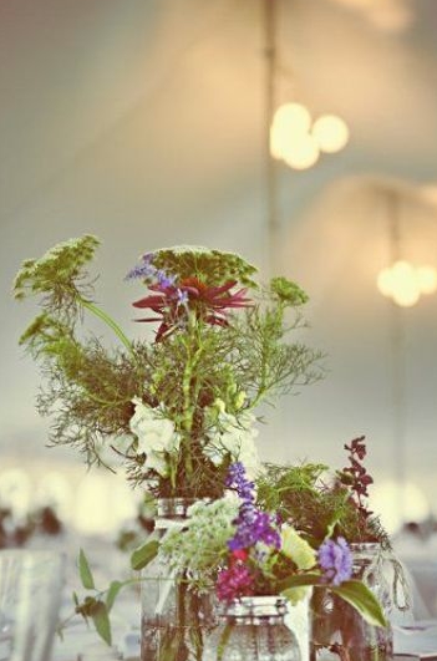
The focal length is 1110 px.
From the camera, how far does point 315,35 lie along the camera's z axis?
622cm

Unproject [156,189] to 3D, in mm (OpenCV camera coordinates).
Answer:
(-378, -853, 6736)

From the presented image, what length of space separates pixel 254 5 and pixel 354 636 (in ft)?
17.8

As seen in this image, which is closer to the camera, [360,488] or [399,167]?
[360,488]

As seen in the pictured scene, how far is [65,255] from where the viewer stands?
1.32 m

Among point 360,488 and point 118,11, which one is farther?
point 118,11

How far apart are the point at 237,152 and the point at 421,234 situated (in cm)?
257

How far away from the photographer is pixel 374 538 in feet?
4.04

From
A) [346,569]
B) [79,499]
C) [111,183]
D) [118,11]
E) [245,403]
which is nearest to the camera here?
[346,569]

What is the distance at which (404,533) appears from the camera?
6929mm

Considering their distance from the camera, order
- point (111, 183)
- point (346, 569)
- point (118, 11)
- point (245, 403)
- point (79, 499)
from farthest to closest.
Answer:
point (79, 499) > point (111, 183) > point (118, 11) > point (245, 403) > point (346, 569)

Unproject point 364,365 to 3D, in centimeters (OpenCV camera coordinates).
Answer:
(119, 29, 909)

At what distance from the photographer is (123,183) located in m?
6.64

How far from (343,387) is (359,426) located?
0.41 m

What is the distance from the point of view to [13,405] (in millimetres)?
7681

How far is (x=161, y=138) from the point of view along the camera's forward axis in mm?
6626

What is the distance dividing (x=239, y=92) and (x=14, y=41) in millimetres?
2046

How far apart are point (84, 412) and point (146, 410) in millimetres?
97

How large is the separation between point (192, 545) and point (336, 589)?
0.52 ft

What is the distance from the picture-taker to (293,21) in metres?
6.10

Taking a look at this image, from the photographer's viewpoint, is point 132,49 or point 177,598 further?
point 132,49

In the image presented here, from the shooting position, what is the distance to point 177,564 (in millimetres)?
1184

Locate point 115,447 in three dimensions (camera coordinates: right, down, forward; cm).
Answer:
(-12, 14, 131)
